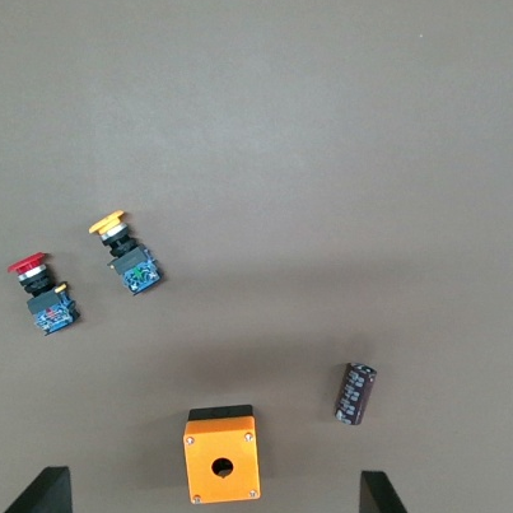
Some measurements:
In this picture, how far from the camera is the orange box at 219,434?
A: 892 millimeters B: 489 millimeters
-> B
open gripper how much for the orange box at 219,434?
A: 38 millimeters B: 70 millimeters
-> B
